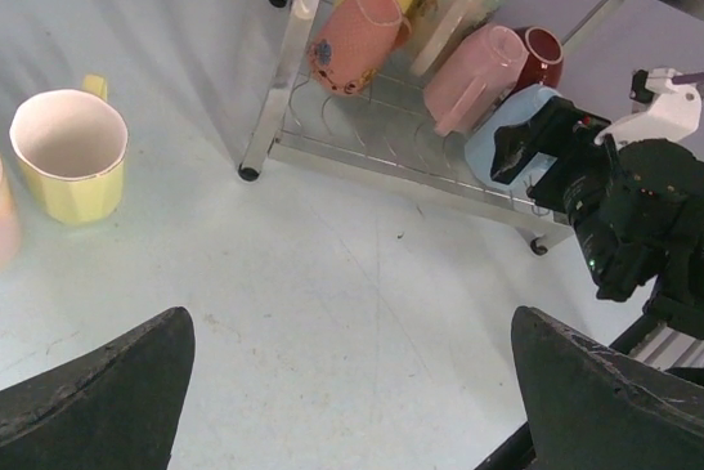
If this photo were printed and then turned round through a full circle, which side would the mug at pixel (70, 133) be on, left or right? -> Left
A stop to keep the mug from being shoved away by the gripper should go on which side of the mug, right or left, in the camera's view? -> Left
